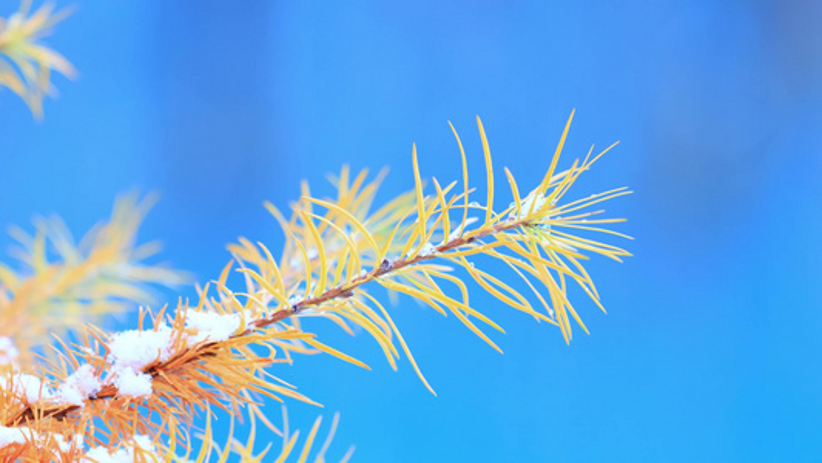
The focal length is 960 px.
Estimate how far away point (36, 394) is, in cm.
25.2
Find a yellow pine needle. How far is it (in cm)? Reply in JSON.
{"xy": [488, 170], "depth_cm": 25.1}
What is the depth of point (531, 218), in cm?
25.5
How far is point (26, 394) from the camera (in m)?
0.251
